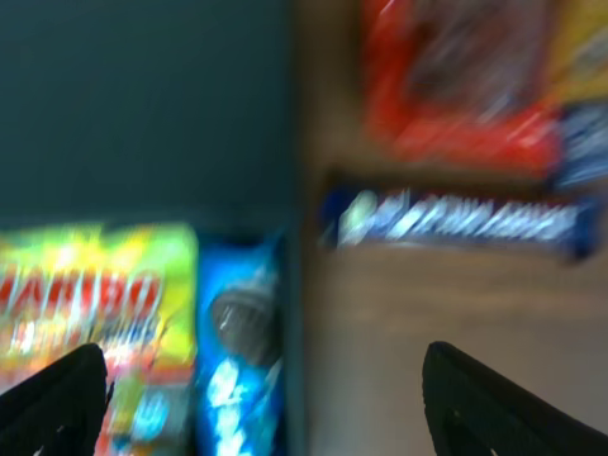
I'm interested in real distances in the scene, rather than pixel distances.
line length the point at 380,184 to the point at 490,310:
10 centimeters
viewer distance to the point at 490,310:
25 centimeters
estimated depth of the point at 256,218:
16 centimeters
